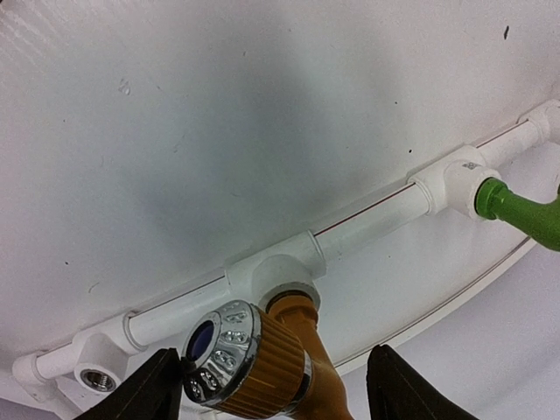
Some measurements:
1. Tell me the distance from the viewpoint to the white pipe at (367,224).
20.3 cm
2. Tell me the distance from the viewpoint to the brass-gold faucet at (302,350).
9.7 cm
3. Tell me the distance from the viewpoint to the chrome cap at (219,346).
8.6 cm
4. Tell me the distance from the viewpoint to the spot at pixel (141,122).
12.5 cm
